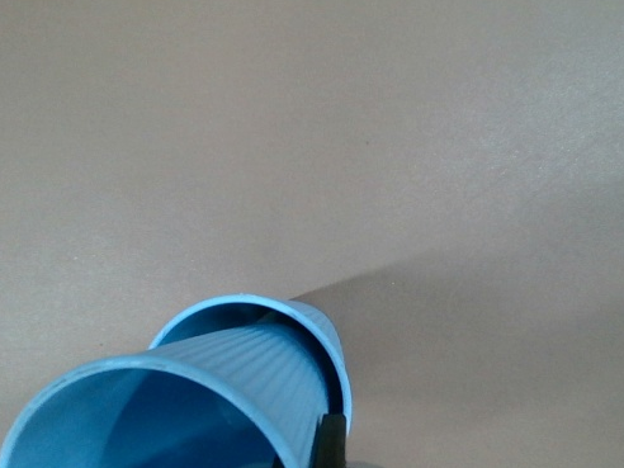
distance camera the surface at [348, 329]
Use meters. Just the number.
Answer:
0.278
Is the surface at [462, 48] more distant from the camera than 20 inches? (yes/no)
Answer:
no
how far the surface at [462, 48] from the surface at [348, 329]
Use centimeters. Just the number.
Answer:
17.0
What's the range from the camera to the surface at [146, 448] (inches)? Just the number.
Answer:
7.0
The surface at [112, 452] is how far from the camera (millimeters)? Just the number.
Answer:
165
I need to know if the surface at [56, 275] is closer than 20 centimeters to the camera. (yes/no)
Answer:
no
